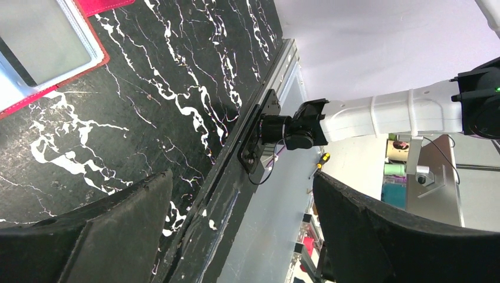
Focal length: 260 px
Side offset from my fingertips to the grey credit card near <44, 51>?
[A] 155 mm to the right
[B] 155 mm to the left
B

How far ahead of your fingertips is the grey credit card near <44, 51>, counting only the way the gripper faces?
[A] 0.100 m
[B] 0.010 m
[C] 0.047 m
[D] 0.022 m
A

